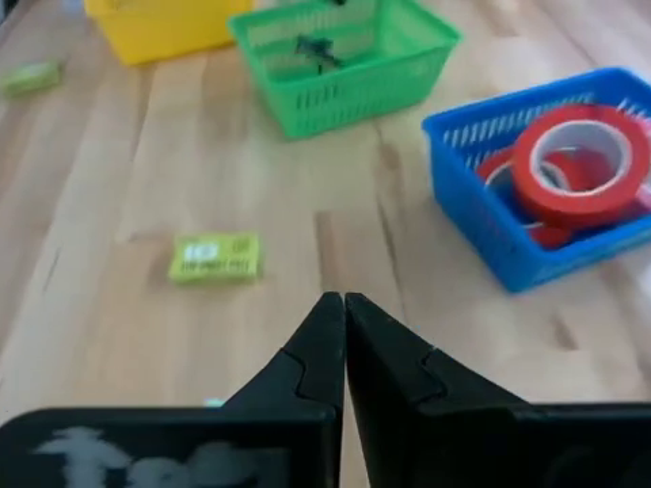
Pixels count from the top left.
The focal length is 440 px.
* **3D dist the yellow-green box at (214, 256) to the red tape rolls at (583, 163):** 0.212 m.
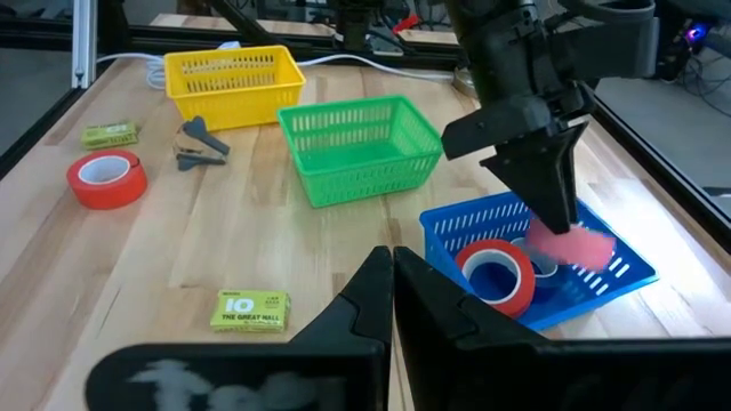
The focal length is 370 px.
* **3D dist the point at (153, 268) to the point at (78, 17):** 0.428 m.
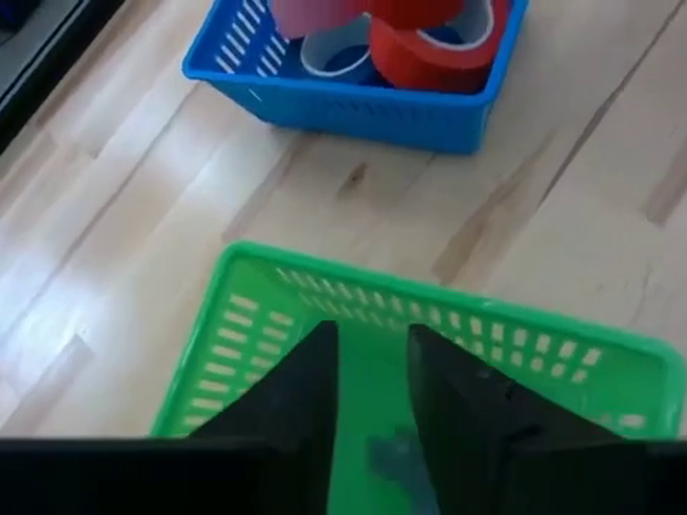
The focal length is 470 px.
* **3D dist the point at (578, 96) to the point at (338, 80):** 0.112 m.
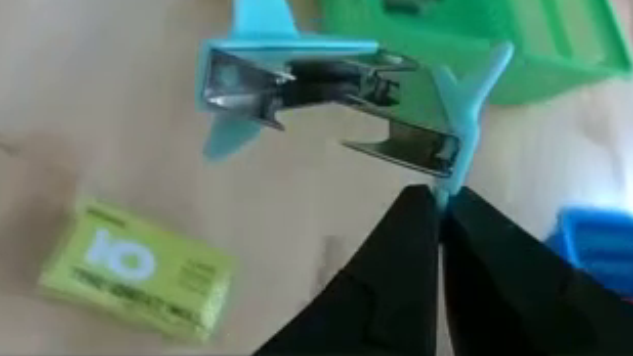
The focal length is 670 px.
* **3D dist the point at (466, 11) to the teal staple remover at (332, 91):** 0.260 m.
